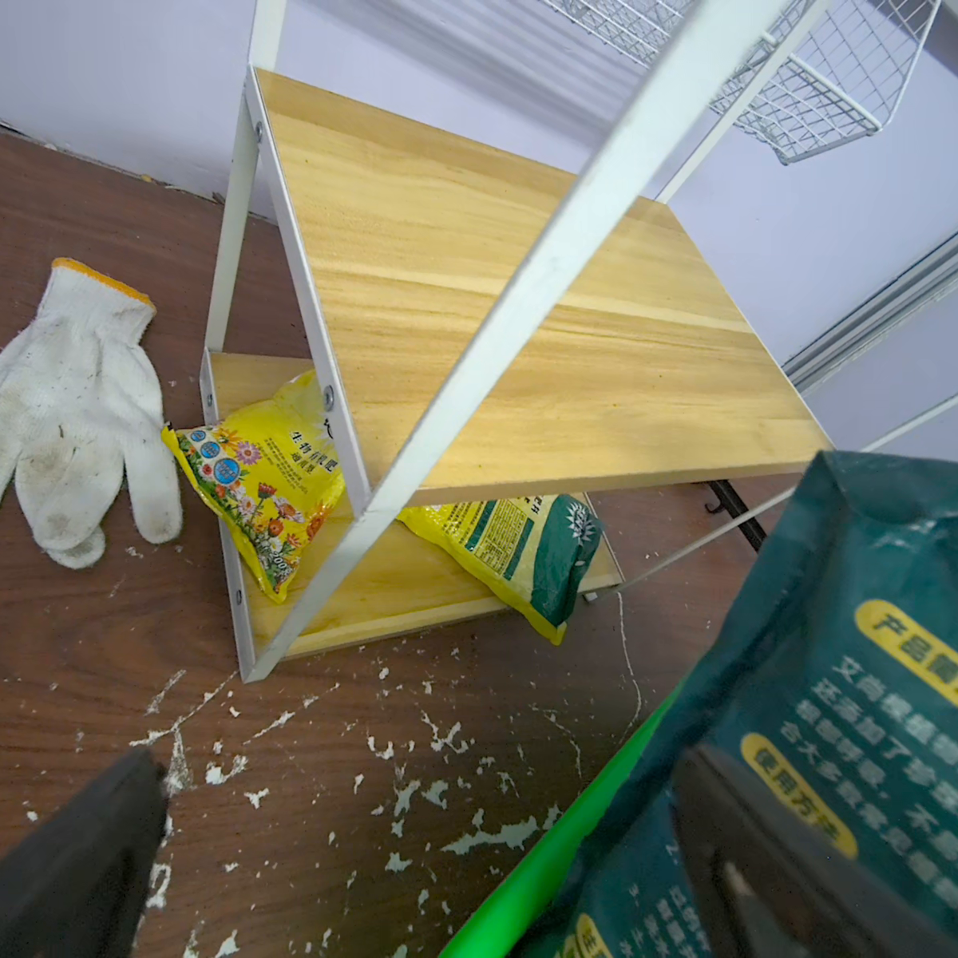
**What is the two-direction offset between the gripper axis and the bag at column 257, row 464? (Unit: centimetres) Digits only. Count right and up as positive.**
[-8.7, -4.6]

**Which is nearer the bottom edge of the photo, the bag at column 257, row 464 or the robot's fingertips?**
the robot's fingertips

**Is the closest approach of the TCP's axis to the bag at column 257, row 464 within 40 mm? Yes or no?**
no

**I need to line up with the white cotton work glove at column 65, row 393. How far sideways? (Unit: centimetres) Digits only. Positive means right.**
-20.7

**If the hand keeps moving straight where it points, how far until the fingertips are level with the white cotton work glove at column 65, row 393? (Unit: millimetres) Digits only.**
246

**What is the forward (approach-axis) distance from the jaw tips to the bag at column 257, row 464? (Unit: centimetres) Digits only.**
21.2

